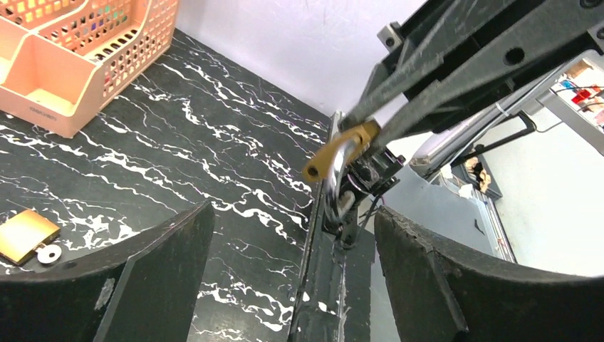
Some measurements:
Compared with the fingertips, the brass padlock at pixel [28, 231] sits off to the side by 0.28 m left.
